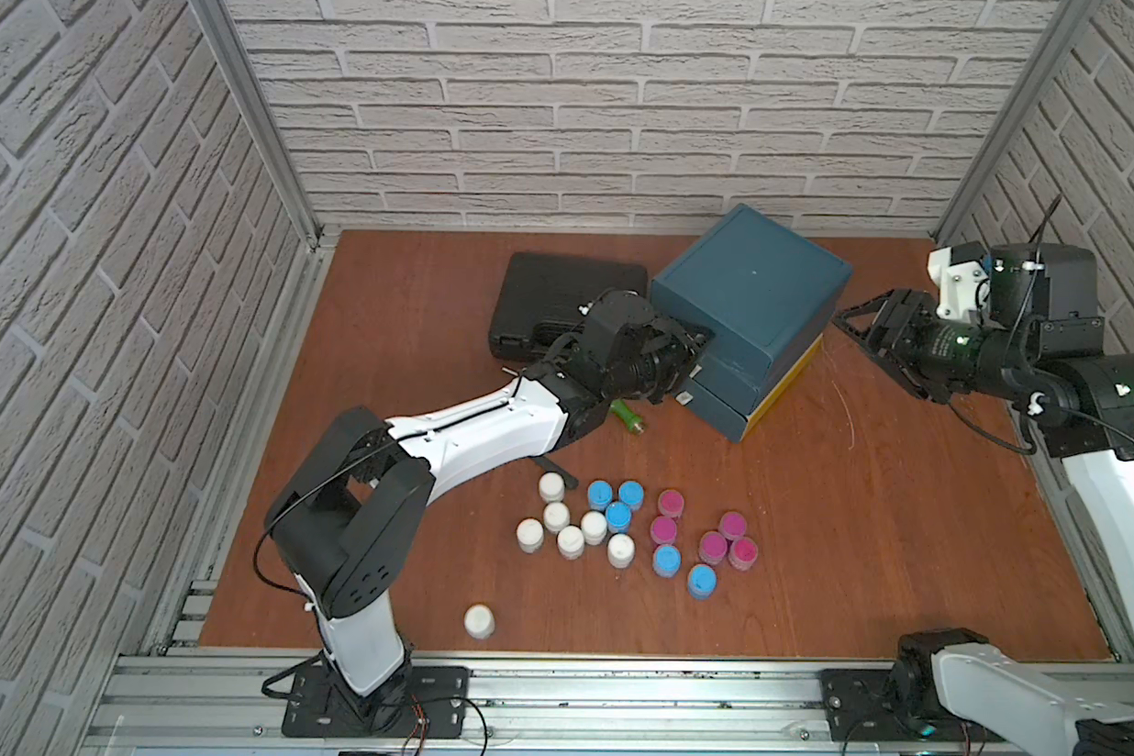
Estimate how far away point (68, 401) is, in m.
0.691
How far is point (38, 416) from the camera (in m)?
0.655
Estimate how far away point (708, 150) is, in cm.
113.4
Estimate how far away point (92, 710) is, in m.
0.745
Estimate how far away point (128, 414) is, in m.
0.781
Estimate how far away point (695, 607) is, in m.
0.821
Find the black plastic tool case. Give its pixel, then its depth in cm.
(525, 287), 108.8 cm
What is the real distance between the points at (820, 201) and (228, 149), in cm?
99.3
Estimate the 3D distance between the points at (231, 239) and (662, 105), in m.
0.699
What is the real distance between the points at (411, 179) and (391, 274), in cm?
17.3
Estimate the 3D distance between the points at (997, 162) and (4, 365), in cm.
133.5
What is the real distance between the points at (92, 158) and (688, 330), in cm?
69.3
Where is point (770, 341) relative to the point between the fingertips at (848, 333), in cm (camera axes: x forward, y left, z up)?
11.1, 5.2, -1.6
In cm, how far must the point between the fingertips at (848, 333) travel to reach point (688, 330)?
19.8
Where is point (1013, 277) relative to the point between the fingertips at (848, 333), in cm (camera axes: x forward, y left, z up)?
-18.6, -5.4, 5.3
